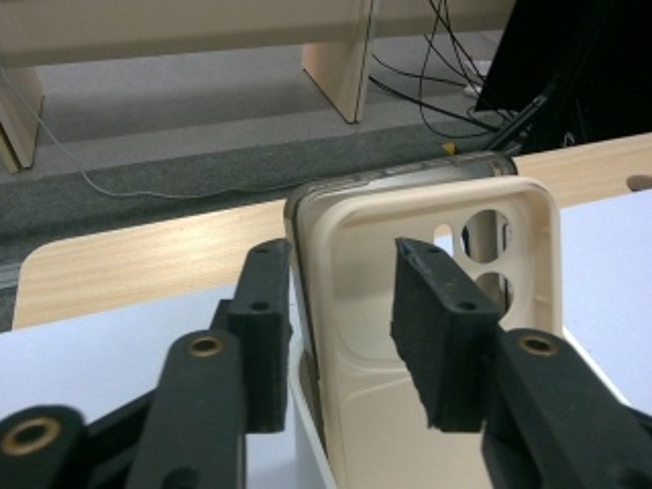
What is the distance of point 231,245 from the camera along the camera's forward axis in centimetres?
34.4

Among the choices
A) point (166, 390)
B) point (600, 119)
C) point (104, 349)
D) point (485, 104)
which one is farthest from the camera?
point (485, 104)

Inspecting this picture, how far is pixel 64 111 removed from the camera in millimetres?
1753

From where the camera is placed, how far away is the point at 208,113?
180.3 cm

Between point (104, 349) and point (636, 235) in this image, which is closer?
point (104, 349)

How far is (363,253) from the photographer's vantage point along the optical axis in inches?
5.30

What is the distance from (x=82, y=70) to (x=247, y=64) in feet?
2.547

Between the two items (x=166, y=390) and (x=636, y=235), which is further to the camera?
(x=636, y=235)

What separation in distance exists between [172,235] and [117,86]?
6.260 ft

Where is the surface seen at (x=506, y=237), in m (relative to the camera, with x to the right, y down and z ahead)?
(0.059, -0.002, 0.149)

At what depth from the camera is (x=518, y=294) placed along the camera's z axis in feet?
0.499

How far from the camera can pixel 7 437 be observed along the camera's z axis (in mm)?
53

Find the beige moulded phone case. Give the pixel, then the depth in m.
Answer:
(367, 282), 0.137 m

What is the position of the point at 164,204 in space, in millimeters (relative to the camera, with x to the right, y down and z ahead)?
(-512, -126, 1375)

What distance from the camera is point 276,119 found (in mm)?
1794

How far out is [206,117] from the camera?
177.5cm

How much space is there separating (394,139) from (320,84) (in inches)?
18.93

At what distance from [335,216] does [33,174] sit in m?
1.669
